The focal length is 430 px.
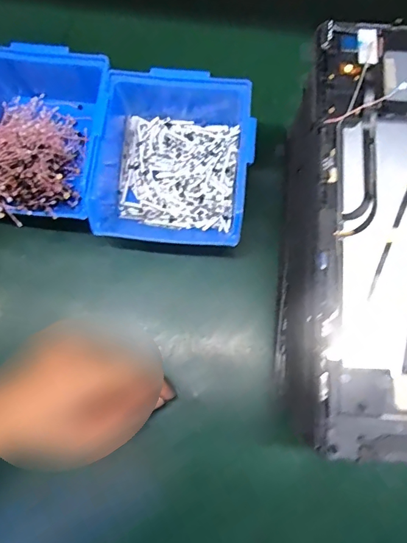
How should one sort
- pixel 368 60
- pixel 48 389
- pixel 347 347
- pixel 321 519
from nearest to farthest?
pixel 347 347, pixel 368 60, pixel 48 389, pixel 321 519

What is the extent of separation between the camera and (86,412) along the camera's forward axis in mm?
320

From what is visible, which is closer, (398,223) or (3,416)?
(398,223)

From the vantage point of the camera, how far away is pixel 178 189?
402mm

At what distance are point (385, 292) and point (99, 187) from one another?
0.276 m

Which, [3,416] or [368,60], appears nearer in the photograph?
[368,60]

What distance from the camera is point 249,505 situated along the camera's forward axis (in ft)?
1.142

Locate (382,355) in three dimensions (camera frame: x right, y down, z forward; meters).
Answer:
(0.090, 0.042, 0.214)

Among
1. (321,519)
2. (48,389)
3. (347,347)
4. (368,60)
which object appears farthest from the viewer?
(321,519)

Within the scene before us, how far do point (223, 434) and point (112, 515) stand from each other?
0.365 feet

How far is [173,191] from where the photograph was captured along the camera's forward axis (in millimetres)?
402

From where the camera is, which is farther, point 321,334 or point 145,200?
point 145,200

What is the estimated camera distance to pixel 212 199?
39.4 centimetres

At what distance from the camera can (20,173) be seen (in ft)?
1.252

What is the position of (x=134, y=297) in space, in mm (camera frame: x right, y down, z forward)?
(-63, 24, 401)

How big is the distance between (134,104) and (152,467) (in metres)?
0.321

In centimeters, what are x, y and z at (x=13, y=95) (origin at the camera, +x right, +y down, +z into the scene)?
(-17.6, -16.4, 41.0)

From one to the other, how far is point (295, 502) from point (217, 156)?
0.306 meters

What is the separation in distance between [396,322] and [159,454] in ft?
0.770

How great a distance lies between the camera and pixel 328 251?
0.744ft

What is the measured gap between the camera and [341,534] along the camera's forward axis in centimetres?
34.1

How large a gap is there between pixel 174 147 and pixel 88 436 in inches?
10.20

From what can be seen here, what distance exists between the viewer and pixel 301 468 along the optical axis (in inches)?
13.82
